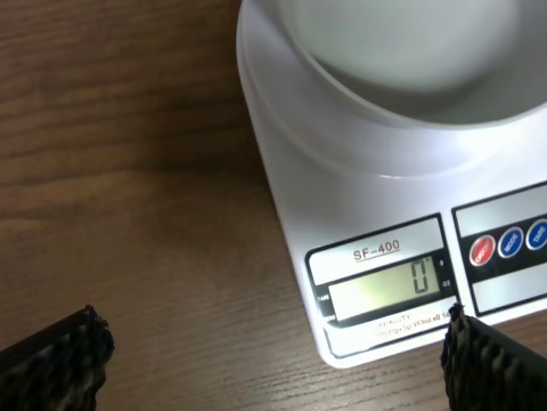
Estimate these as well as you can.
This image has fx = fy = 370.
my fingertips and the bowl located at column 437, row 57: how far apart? around 0.138 m
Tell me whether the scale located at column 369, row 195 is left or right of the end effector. right
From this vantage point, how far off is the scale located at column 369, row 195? around 0.173 m
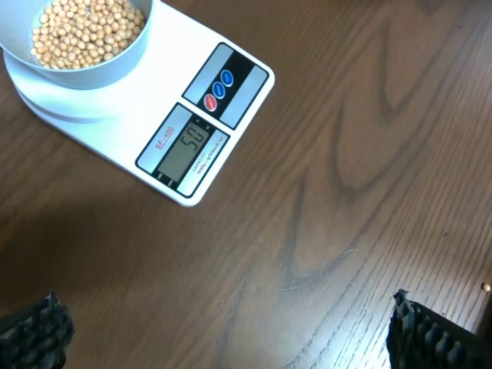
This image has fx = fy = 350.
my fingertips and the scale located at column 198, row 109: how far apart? around 0.243 m
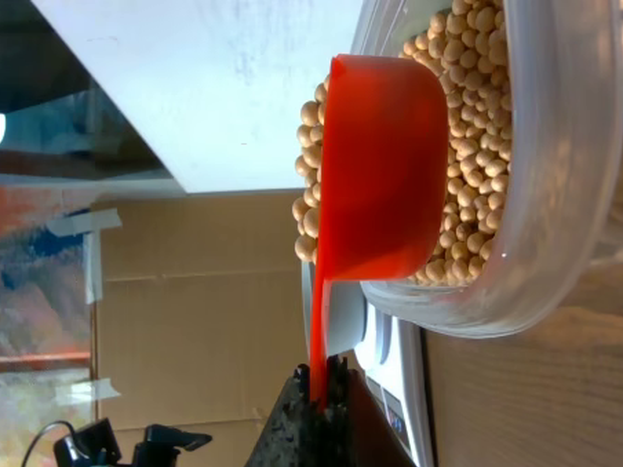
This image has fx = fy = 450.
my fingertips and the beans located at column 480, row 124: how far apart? around 0.119 m
